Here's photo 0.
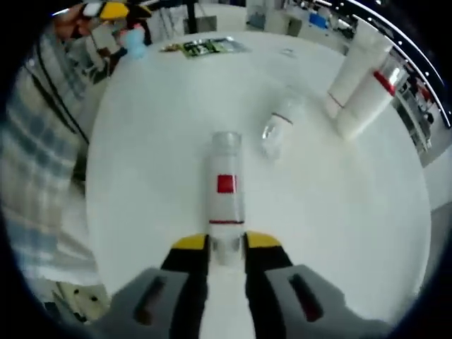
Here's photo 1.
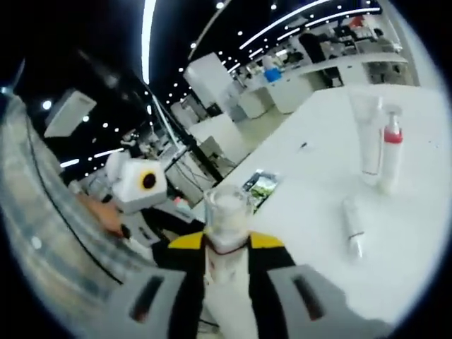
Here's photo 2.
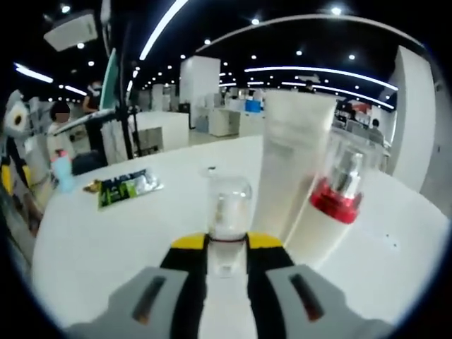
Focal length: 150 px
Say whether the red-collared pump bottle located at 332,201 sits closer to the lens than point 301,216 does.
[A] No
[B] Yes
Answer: [B]
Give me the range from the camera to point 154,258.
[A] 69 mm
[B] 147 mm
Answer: [B]
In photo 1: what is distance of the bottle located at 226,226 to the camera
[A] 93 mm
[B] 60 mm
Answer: [A]
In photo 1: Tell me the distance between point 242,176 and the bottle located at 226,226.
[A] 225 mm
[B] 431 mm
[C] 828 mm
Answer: [B]
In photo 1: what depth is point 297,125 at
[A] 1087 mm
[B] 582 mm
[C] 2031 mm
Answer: [B]
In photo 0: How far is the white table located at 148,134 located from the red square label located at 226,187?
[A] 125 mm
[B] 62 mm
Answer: [A]
